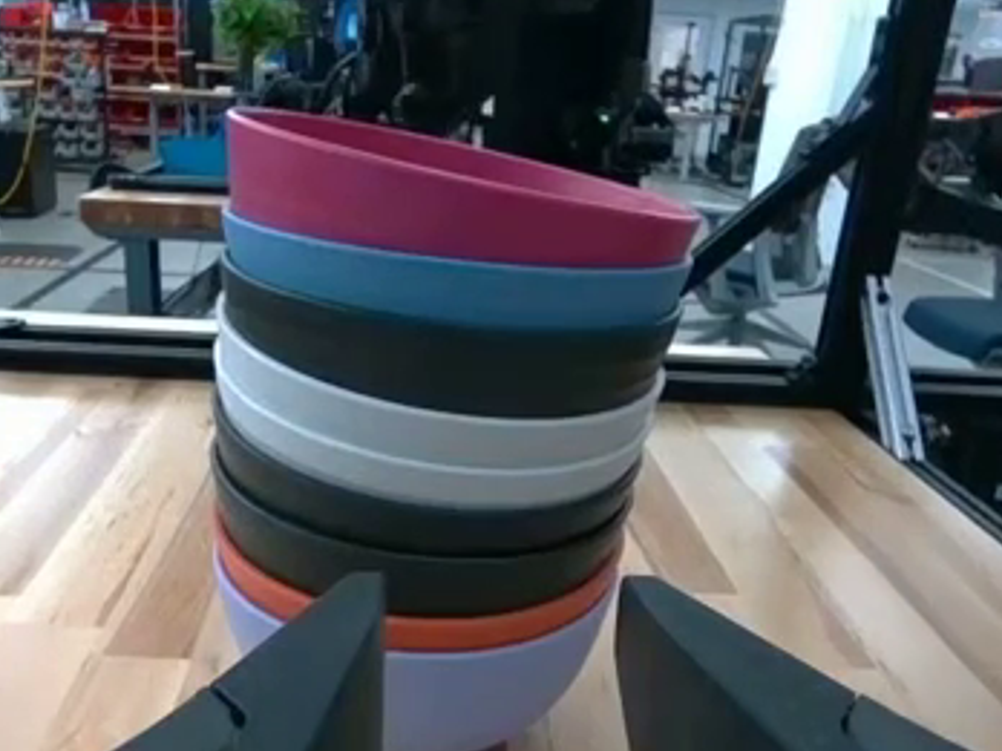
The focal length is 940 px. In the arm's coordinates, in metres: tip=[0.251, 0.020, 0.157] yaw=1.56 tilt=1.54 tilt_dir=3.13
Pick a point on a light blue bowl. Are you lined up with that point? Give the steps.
Light blue bowl: pixel (358, 277)
Going straight down, the gripper lands: below the picture
Gap right in the picture ≈ -0.029 m
Gap up in the picture ≈ 0.134 m
Picture right, in the arm's axes = (cos(yaw), sin(yaw)) = (cos(1.56), sin(1.56)) = (0.011, 1.000)
Picture up, in the arm's axes = (-sin(yaw), cos(yaw)) = (-1.000, 0.011)
Move = gap right * picture right + gap up * picture up = -0.029 * (0.011, 1.000) + 0.134 * (-1.000, 0.011) = (-0.134, -0.028) m
New position = tip + move = (0.251, 0.020) + (-0.134, -0.028) = (0.117, -0.008) m
Length of the move = sqrt((-0.134)^2 + (-0.028)^2) = 0.137 m
Lined up (within 0.02 m)? 0.137 >= 0.02, so no
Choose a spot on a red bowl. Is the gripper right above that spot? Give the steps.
Red bowl: pixel (341, 179)
Going straight down, the gripper lands: below the picture
Gap right in the picture ≈ -0.033 m
Gap up in the picture ≈ 0.134 m
Picture right, in the arm's axes = (cos(yaw), sin(yaw)) = (cos(1.56), sin(1.56)) = (0.011, 1.000)
Picture up, in the arm's axes = (-sin(yaw), cos(yaw)) = (-1.000, 0.011)
Move = gap right * picture right + gap up * picture up = -0.033 * (0.011, 1.000) + 0.134 * (-1.000, 0.011) = (-0.134, -0.032) m
New position = tip + move = (0.251, 0.020) + (-0.134, -0.032) = (0.117, -0.012) m
Length of the move = sqrt((-0.134)^2 + (-0.032)^2) = 0.138 m
Lined up (within 0.02 m)? 0.138 >= 0.02, so no
